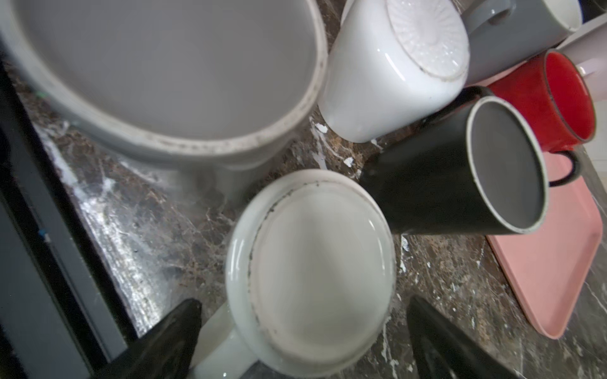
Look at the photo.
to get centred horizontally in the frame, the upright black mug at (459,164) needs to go left.
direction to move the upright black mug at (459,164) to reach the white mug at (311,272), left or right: left
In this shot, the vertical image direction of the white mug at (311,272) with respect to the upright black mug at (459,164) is down.
